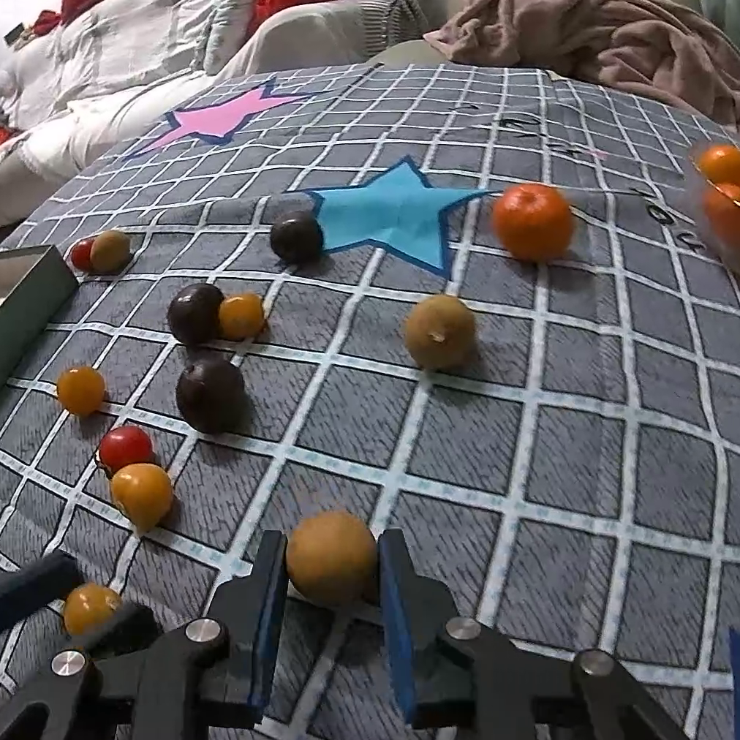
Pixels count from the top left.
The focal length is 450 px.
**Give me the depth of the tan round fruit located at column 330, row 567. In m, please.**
It's 0.107 metres away.

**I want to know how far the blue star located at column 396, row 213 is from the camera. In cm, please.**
Looks like 21.4 centimetres.

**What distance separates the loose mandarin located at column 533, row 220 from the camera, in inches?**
Approximately 6.5 inches.

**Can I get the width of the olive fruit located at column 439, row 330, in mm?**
Just about 26 millimetres.

